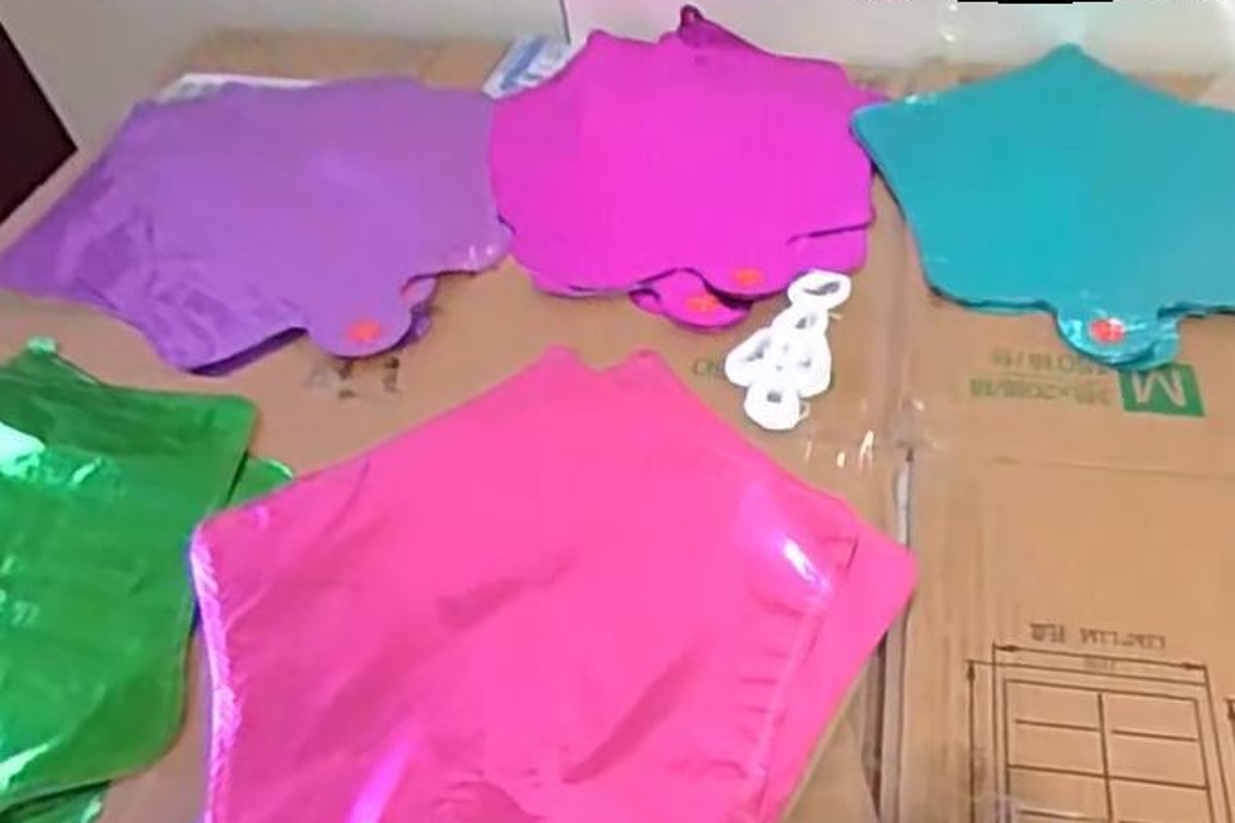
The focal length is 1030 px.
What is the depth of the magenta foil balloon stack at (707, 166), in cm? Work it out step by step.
Edges: (491, 166), (872, 166)
True size ≈ 21.4 cm
Size in pixels = 872 - 491 = 381 px
Depth = focal length * true size / size in pixels = 1030 * 21.4 / 381 = 57.9 cm
